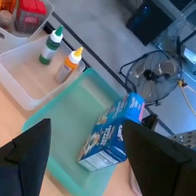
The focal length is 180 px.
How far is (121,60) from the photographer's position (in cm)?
224.4

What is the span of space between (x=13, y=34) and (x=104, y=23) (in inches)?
87.18

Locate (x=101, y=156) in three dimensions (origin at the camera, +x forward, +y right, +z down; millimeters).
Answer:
(329, 6, 108)

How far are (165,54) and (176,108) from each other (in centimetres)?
87.3

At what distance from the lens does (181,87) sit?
2.733 m

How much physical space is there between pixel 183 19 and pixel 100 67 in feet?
5.029

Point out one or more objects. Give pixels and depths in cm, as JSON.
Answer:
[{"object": "blue cereal box", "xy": [113, 133], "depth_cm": 32.5}]

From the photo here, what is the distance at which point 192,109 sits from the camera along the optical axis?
2594 mm

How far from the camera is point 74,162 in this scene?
1.264 ft

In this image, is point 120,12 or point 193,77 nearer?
point 120,12

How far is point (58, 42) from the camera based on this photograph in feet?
1.371

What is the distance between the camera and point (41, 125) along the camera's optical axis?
0.090m

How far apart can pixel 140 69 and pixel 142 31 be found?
1.123 meters

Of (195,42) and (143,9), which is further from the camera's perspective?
(195,42)

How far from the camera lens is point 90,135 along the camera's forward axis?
423 millimetres

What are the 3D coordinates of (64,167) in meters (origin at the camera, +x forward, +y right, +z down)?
(0.366, -0.071, 0.147)

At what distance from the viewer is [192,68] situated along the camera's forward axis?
3077 millimetres

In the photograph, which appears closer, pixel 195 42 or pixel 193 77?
pixel 193 77
